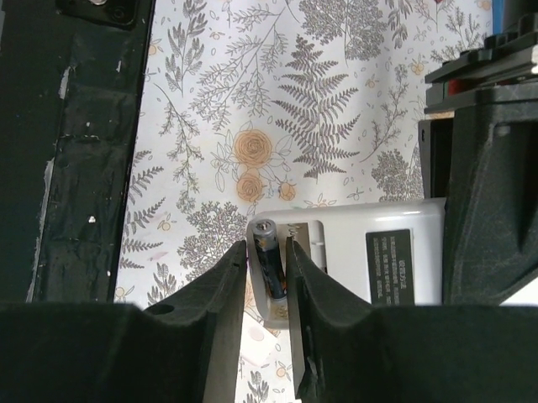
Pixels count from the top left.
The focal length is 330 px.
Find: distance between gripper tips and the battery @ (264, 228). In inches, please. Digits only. 0.7
